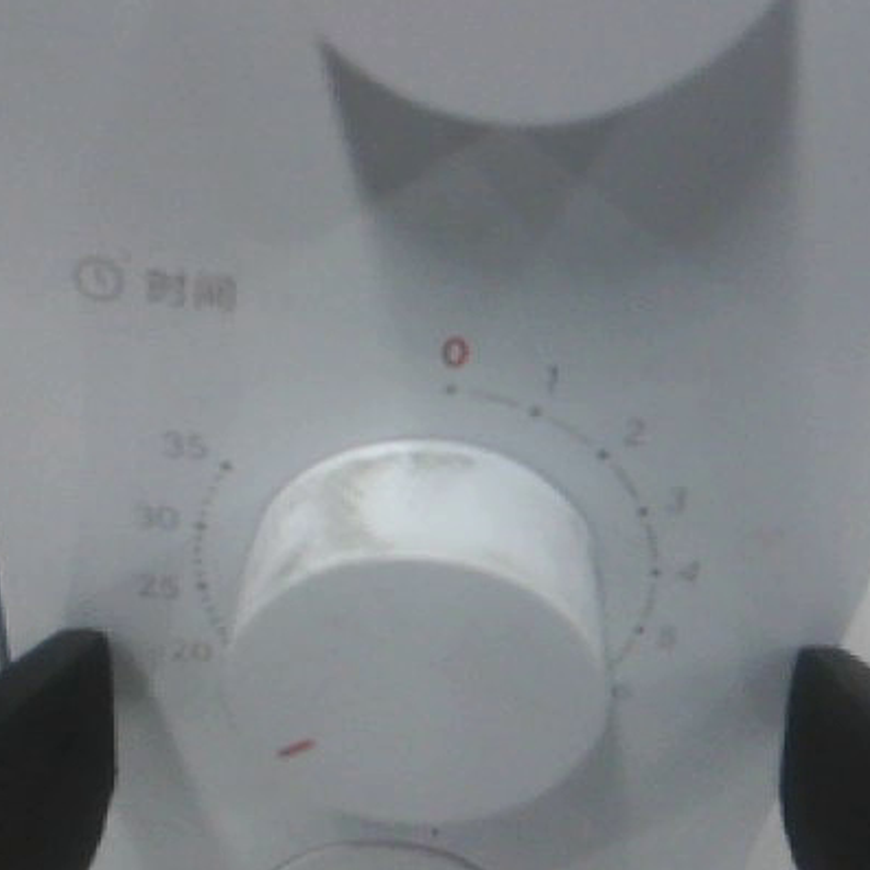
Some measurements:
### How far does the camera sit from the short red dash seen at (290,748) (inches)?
4.1 inches.

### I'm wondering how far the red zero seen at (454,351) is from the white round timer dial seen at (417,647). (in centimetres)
2.7 centimetres.

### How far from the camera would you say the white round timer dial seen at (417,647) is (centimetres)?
9.8 centimetres.

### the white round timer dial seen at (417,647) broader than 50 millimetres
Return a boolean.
False

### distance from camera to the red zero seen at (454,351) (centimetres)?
9.9 centimetres.

